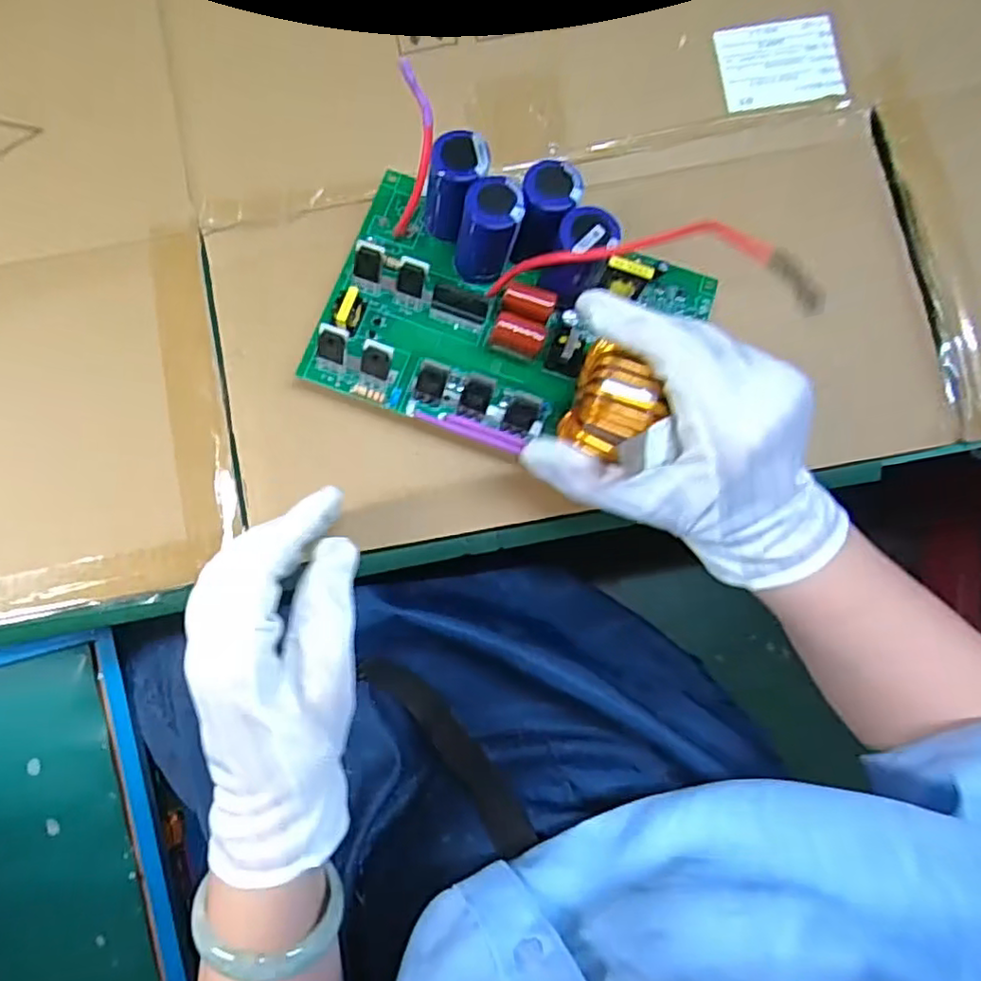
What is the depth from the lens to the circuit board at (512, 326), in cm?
30.5
